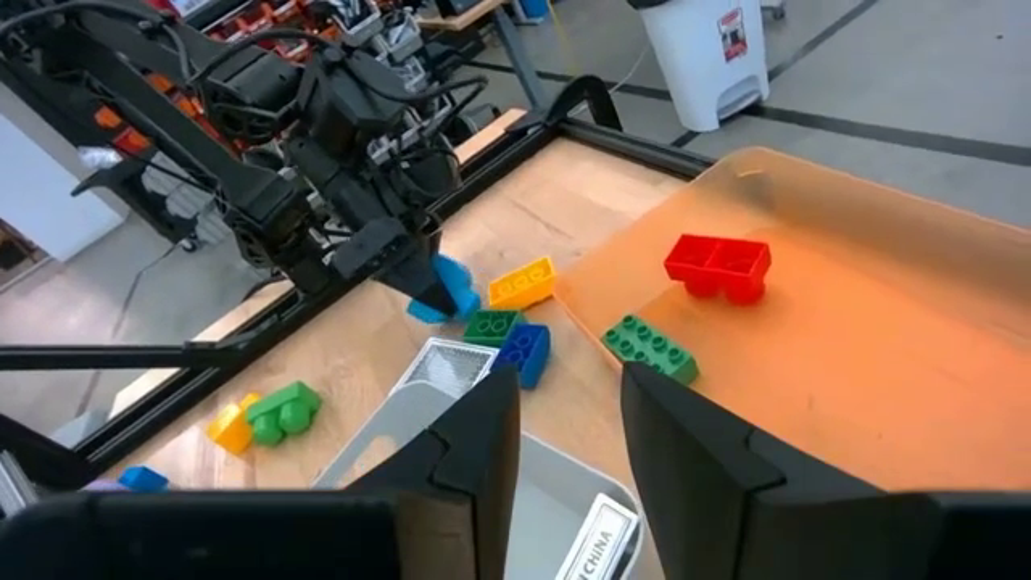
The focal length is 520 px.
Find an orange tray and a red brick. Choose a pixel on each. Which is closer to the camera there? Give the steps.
Orange tray: at (872, 387), depth: about 28.5 cm
Red brick: at (719, 265), depth: about 35.8 cm
Comparison: 28.5 < 35.8
Closer to the camera: orange tray
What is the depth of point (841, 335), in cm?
31.4
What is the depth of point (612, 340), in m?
0.37
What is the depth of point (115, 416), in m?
0.66
